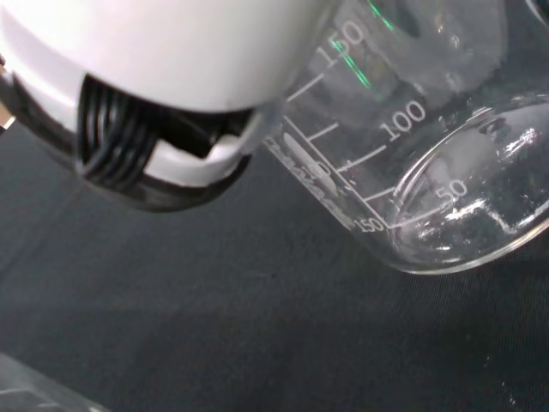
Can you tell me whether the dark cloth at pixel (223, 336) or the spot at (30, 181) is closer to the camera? The dark cloth at pixel (223, 336)
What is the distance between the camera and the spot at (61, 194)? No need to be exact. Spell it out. Three hundred eighty-five millimetres
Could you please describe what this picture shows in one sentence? A clear beaker with white graduation marks is tilted above a dark surface, next to a white and black robot gripper part, with part of another clear object at the bottom left corner.
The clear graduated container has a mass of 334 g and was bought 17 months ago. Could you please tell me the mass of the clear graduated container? 334 g
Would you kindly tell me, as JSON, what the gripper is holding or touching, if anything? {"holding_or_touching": "possibly a clear graduated beaker", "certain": false, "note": "the beaker is tilted right beside the gripper, but the contact point is not clearly visible"}
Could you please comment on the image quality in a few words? Slightly soft and grainy, with bright reflections.
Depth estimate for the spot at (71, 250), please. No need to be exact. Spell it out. Three hundred nineteen millimetres
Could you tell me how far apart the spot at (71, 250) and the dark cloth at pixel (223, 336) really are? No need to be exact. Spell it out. One hundred fifty-seven millimetres
